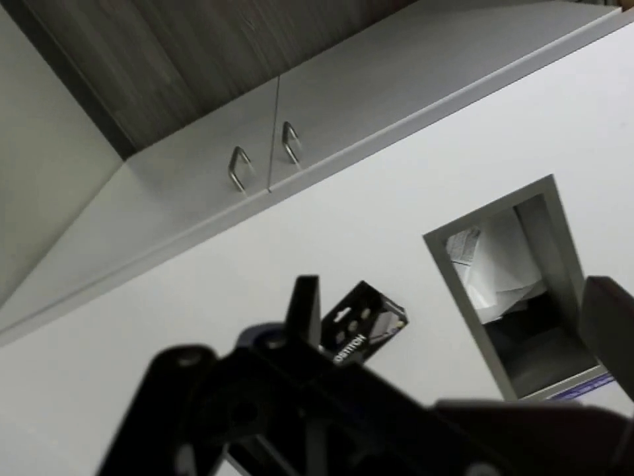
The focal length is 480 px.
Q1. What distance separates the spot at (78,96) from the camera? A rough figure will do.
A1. 148 cm

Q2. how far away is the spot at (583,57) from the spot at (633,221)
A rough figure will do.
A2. 23 cm

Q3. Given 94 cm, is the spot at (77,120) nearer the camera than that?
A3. No

